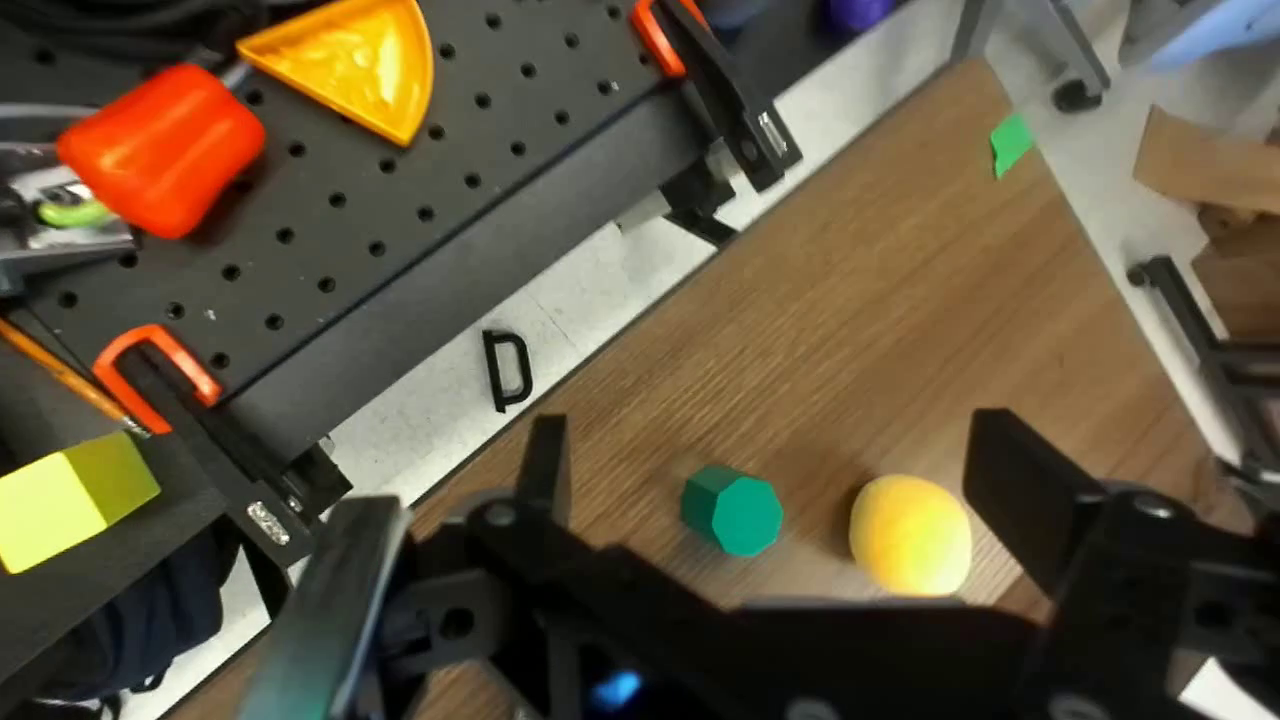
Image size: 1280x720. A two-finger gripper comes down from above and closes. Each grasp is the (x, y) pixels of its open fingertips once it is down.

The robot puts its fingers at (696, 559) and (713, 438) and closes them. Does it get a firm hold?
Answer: Yes

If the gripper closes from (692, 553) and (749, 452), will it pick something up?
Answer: Yes

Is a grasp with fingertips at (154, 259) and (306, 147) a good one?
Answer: No

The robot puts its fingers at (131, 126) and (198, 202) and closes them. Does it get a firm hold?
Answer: No

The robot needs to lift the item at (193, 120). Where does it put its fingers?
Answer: [[97, 77], [253, 217]]

